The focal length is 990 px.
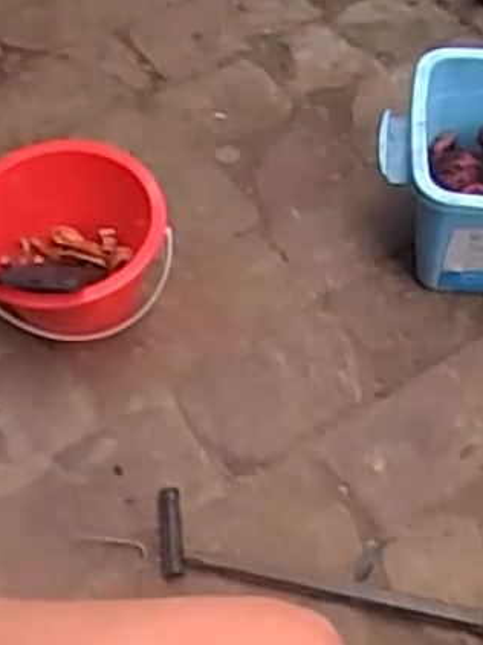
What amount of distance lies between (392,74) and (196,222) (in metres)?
0.303

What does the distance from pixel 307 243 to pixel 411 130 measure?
0.574ft

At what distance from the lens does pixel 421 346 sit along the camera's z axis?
0.935m

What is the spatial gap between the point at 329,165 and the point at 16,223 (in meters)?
0.339

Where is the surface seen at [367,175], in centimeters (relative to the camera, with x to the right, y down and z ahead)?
(13.3, -15.5, 104.5)

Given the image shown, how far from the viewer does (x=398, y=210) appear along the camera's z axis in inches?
39.82

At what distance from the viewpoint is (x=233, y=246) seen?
100.7 cm

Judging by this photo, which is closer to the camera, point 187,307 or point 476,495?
point 476,495

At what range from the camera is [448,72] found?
2.994ft

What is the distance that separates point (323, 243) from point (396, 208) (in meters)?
0.086

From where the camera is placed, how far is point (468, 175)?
948mm

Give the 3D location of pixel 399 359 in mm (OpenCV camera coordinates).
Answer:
(150, 36, 930)

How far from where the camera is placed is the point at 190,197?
1066mm

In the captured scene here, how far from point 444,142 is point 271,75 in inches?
10.25

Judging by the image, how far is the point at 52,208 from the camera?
933mm

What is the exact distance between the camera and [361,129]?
1.080 meters

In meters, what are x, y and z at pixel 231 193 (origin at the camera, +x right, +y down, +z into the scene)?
(-0.010, -0.136, 1.049)

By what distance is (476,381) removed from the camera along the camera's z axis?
0.911 m

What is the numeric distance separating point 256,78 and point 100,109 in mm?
182
